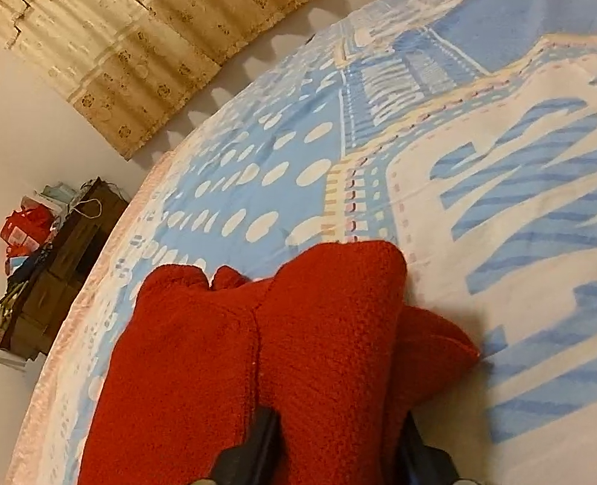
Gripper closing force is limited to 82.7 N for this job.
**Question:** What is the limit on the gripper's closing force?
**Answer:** 82.7 N

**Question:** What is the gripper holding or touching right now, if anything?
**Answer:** A red knitted garment

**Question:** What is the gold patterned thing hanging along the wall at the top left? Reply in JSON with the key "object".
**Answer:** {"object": "curtain"}

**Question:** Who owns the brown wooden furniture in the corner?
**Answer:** The photo doesn't show who owns it, so I can't tell.

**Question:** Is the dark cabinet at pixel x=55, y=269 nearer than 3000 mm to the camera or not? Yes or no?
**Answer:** yes

